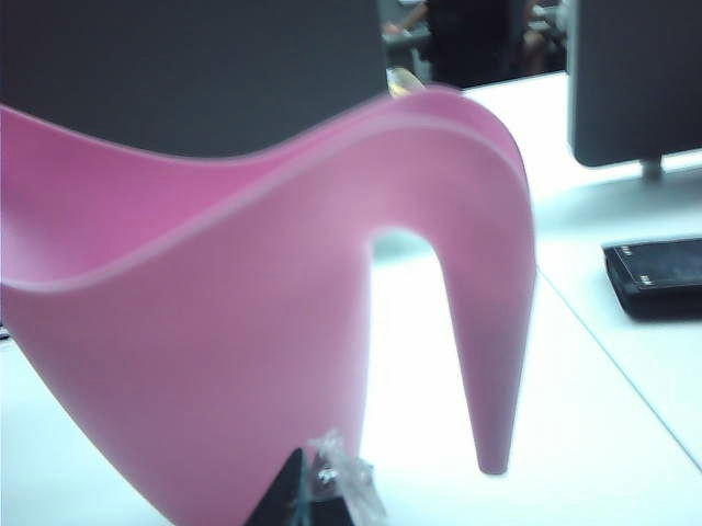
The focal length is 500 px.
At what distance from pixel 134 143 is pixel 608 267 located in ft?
1.535

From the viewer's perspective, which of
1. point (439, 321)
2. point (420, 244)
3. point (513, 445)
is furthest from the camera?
point (420, 244)

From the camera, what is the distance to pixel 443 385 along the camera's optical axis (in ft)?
1.118

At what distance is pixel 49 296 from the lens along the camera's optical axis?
0.487 ft

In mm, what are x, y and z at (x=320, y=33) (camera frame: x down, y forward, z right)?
(-222, 488, -36)

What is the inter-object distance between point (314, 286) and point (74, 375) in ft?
0.279

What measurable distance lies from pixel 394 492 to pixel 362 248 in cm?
16.7

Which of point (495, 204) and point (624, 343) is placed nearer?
point (495, 204)

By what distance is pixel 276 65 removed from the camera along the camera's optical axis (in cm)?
49.5

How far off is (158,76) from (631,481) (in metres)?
0.504

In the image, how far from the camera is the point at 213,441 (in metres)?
0.191

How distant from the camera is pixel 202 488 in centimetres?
20.5

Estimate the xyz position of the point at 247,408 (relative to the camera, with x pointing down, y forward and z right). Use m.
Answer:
(0.055, 0.186, -0.041)

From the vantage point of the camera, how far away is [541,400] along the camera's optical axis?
0.314 m

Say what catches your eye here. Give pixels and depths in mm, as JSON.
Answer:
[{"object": "watering can", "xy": [221, 330], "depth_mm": 164}]

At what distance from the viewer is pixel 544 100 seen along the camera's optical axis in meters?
1.026

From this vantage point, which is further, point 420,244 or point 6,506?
point 420,244

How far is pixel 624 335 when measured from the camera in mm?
355
